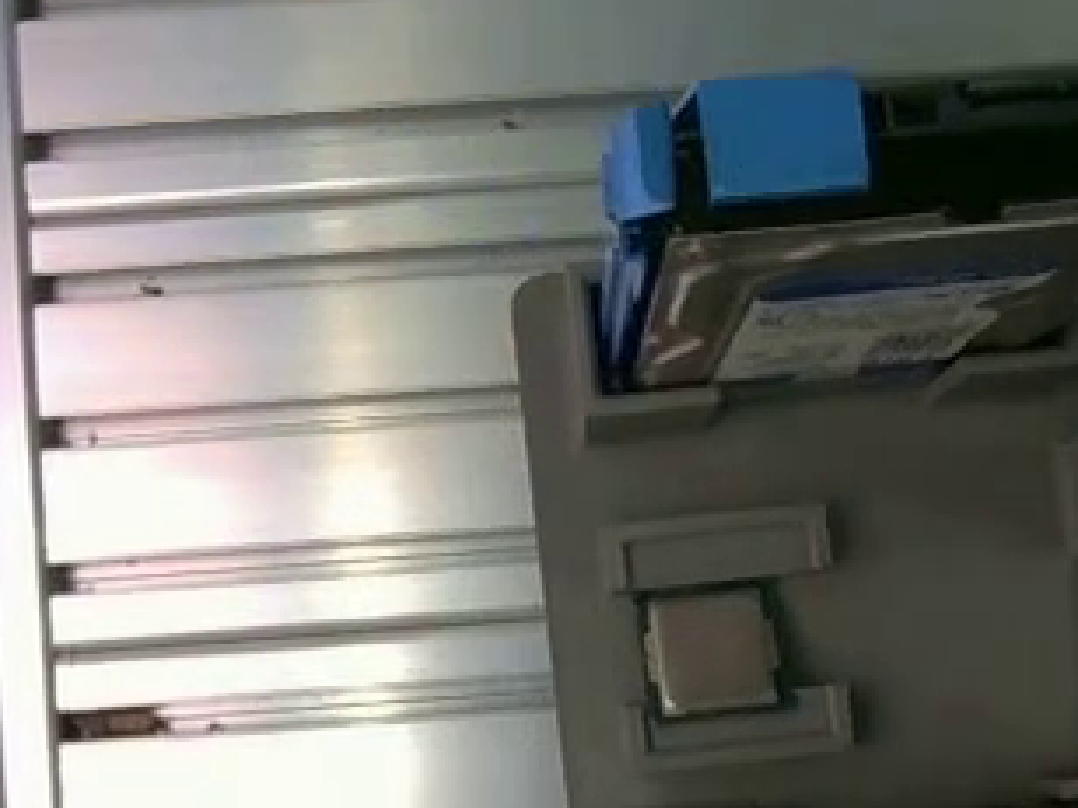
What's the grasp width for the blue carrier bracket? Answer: About 1 inch.
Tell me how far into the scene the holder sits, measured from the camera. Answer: About 15 inches.
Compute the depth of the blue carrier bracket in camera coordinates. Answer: About 9 inches.
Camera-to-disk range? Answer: About 12 inches.
